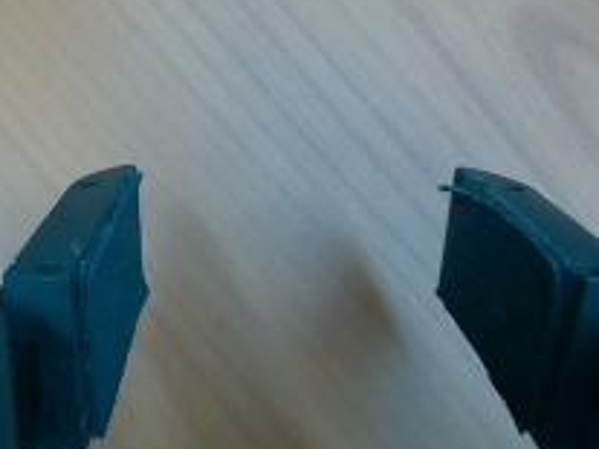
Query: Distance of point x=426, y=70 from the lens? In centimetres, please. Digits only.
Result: 14
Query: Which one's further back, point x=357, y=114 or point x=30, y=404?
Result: point x=357, y=114
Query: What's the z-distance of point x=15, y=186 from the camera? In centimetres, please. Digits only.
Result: 12
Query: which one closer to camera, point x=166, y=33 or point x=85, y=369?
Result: point x=85, y=369
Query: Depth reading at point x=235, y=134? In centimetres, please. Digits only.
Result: 13
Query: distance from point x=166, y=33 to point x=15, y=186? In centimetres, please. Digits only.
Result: 5
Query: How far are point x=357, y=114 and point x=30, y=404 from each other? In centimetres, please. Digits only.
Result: 9
